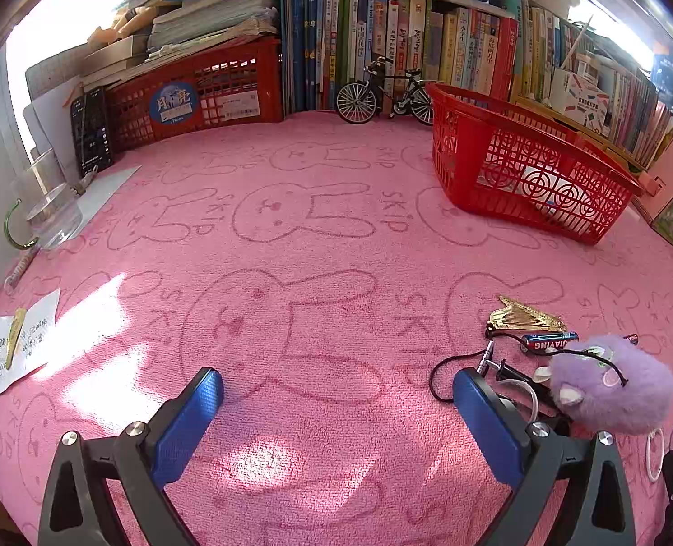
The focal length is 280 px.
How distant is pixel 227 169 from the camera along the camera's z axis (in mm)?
250

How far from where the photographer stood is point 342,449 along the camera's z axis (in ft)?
0.299

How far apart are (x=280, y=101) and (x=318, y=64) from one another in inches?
3.19

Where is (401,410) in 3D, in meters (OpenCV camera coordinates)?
(0.027, 0.057, 0.102)

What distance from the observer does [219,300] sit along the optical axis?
14.0 cm

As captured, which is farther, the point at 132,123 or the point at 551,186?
the point at 132,123

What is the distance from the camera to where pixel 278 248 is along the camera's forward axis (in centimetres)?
16.7

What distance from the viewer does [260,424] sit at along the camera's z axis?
3.82 inches

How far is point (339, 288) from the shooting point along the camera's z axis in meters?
0.146

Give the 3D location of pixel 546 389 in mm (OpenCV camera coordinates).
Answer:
(100, 53, 94)

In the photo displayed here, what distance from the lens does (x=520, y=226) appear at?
19.2 centimetres

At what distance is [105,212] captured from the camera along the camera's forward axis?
0.216 metres

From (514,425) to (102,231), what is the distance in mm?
320

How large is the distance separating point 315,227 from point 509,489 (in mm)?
184

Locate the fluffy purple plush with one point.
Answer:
(613, 388)

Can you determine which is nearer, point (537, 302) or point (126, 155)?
point (537, 302)

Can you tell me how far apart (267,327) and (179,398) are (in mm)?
58

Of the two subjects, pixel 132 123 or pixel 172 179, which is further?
pixel 132 123
